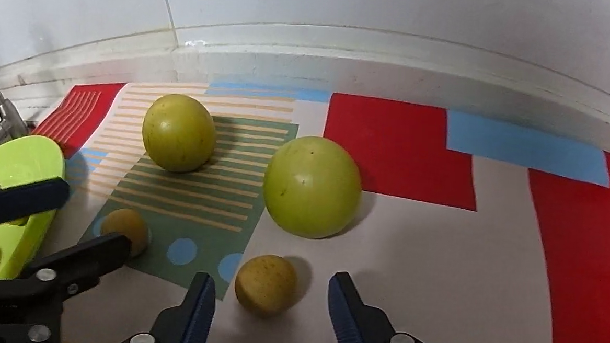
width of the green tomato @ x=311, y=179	1.8 in.
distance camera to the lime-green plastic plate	8.8 in.
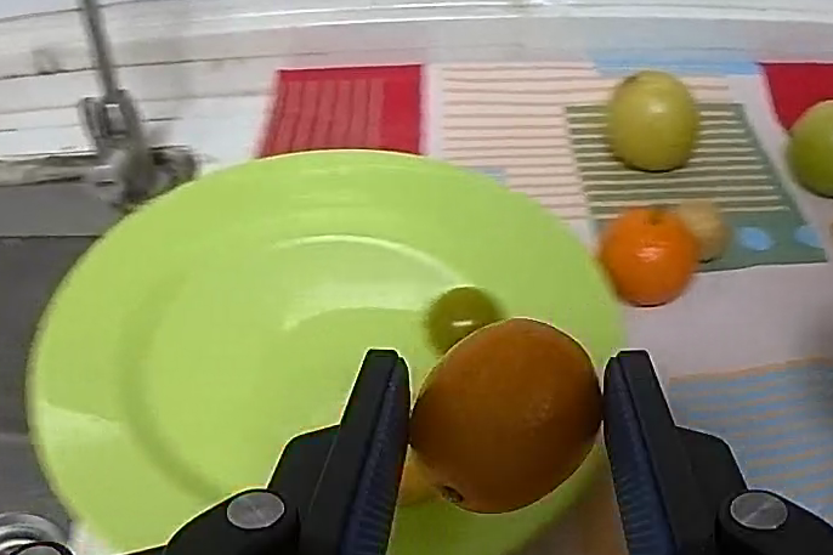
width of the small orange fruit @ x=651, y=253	1.5 in.
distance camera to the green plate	10.8 in.
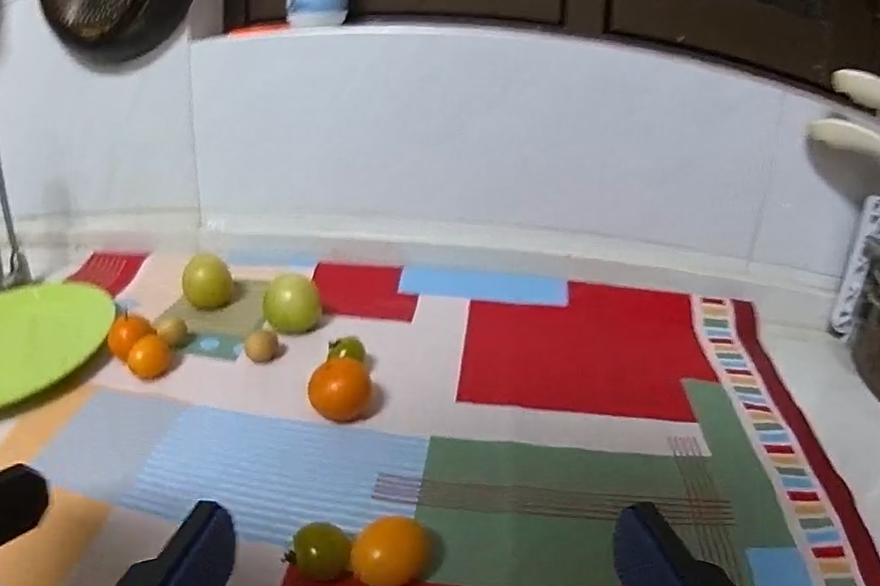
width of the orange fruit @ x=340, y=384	1.6 in.
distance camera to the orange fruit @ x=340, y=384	12.9 in.
